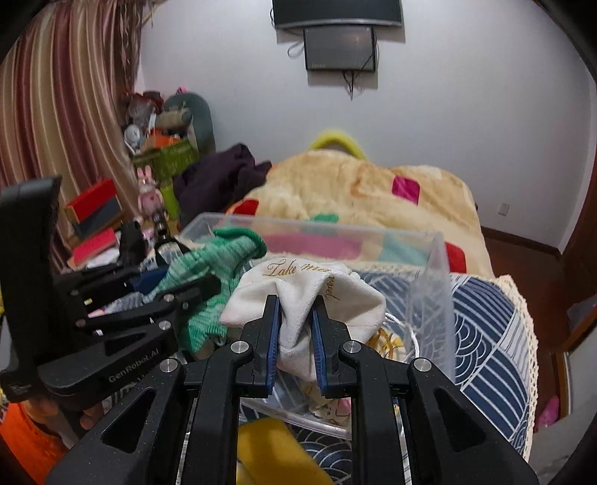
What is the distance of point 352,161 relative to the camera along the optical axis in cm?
68.1

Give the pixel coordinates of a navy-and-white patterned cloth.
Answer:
(485, 336)

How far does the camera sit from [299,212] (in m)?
0.60

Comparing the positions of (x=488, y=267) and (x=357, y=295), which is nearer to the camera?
(x=357, y=295)

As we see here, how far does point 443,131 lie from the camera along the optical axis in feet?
3.38

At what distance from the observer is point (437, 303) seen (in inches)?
5.43

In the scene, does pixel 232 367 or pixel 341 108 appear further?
pixel 341 108

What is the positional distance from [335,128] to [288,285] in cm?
141.9

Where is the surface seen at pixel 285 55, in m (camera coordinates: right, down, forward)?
(-0.037, -1.190, 1.052)

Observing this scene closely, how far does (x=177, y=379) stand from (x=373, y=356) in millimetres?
66

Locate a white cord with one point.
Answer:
(416, 346)

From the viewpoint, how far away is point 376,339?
6.21 inches

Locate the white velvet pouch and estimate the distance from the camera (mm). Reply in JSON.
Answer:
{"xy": [299, 299], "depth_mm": 111}

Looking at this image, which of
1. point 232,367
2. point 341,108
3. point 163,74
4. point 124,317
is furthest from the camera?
point 163,74

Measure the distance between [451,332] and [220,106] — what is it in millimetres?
1791

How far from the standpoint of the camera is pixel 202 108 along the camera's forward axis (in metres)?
1.34

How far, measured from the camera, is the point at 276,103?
1.29 m

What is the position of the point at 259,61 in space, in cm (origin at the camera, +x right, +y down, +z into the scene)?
(-20.7, -120.3, 111.6)

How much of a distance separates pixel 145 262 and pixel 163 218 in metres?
0.66

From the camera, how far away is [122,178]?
4.396ft
